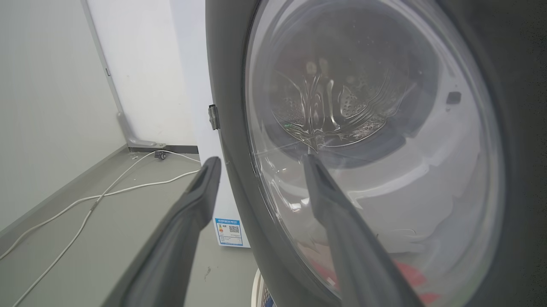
- the point at (189, 148) depth from viewpoint (centimetres): 117.6
- farther target (the point at (59, 27), the point at (67, 247)): point at (59, 27)
- distant one of the point at (159, 66), the point at (180, 18): point at (159, 66)
- closer one (the point at (202, 73), the point at (124, 218)): point at (202, 73)
- the point at (180, 18) ↔ the point at (59, 27) distance (centimetres): 84.2
